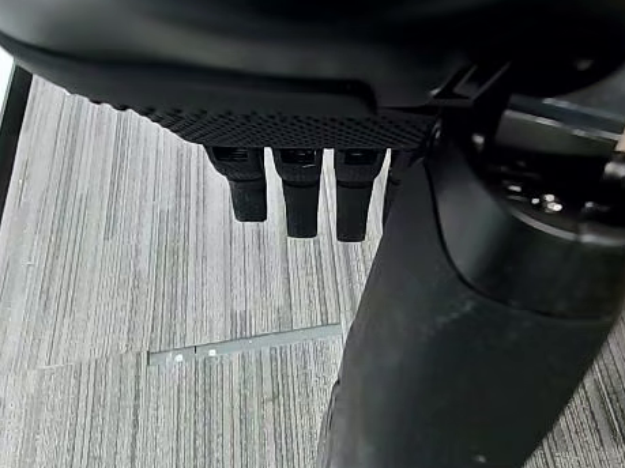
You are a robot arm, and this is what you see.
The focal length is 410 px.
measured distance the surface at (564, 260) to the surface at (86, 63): 7 cm
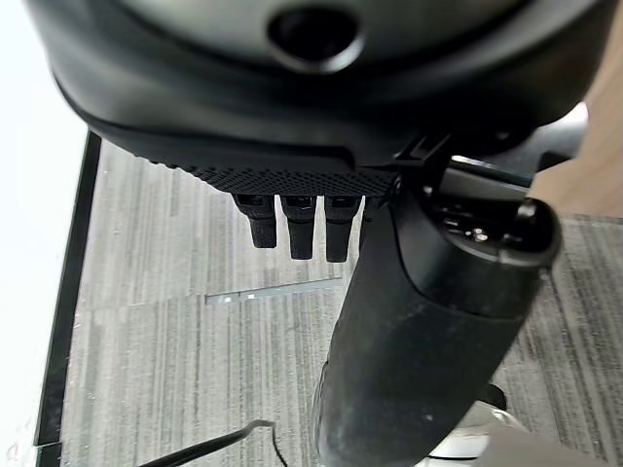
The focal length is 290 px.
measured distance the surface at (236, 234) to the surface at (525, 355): 60 cm
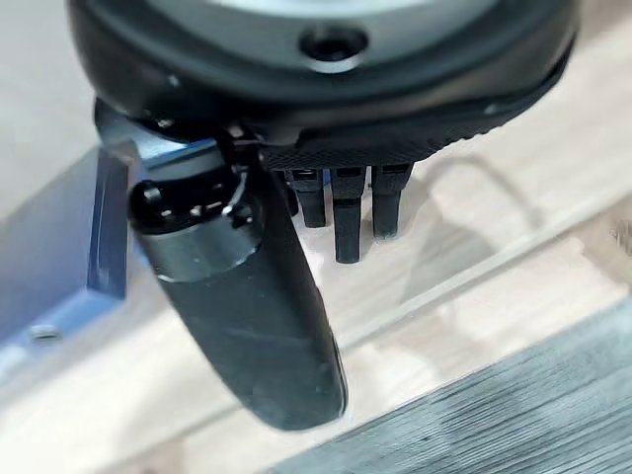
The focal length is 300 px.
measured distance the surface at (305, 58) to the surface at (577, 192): 17 cm
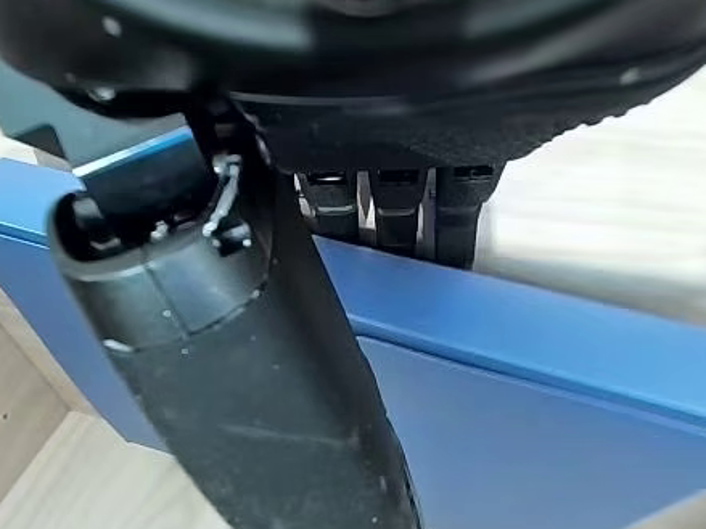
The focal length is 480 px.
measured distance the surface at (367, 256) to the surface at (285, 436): 9 cm
